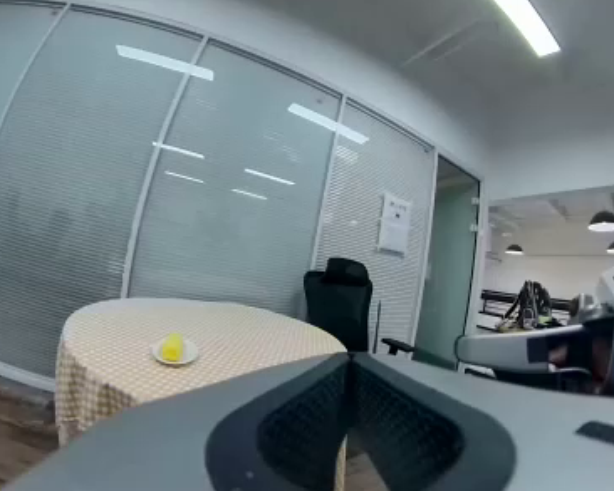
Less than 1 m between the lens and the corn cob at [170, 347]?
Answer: yes
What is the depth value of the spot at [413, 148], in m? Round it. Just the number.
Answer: 2.1
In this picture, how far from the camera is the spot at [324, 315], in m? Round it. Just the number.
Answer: 1.5
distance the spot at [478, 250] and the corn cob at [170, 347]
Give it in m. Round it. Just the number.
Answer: 3.0
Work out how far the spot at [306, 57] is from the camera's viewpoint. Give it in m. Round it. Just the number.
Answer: 1.6
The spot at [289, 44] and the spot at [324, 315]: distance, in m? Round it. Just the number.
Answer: 2.0
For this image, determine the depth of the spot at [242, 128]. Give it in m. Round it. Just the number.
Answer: 1.5
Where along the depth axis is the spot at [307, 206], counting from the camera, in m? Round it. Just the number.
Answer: 1.7
